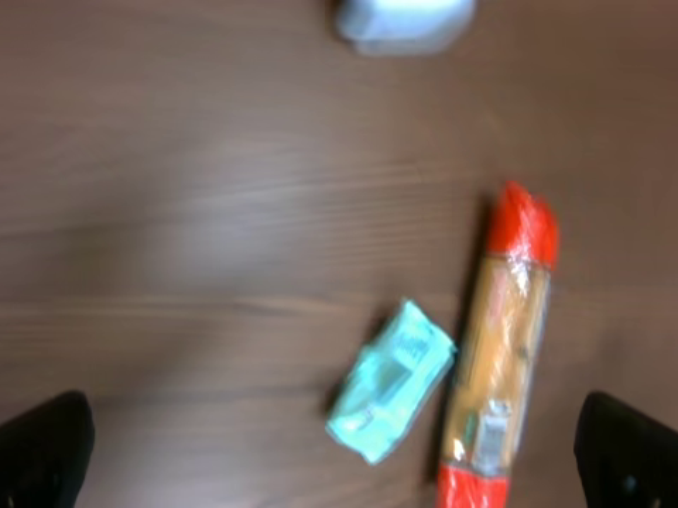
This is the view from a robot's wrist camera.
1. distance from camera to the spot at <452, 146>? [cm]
41.5 centimeters.
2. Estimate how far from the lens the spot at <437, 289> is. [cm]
41.5 centimeters.
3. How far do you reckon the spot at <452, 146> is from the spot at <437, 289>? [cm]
13.0 centimeters.
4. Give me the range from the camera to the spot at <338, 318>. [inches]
15.1 inches.
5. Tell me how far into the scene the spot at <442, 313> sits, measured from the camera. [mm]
418 millimeters.
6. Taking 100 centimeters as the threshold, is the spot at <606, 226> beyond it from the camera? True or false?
False.
